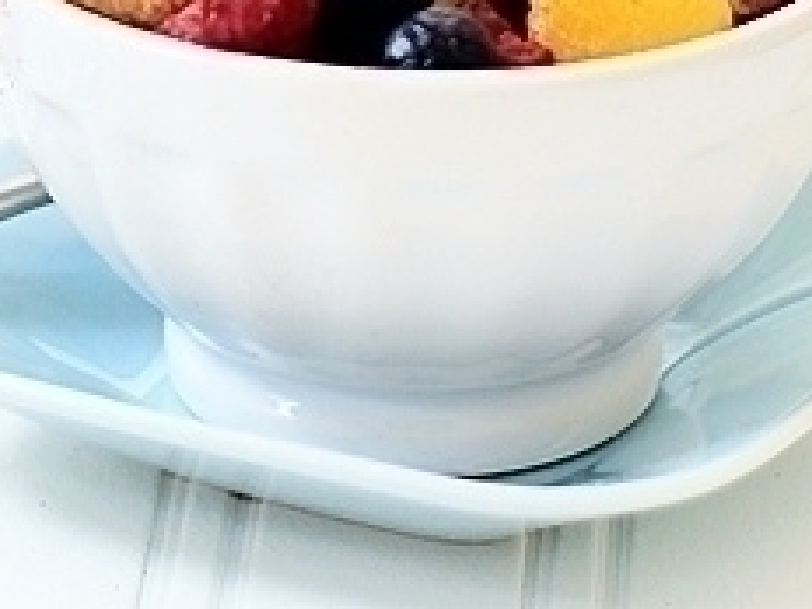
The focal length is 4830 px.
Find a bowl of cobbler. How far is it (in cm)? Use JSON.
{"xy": [421, 64], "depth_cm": 59.2}
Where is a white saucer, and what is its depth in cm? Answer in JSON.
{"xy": [673, 453], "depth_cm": 62.5}
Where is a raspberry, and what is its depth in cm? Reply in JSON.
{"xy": [253, 15], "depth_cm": 60.0}
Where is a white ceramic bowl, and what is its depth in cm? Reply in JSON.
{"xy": [414, 176], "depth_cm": 59.2}
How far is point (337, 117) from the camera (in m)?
0.588
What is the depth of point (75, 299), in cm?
66.3
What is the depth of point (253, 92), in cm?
58.9
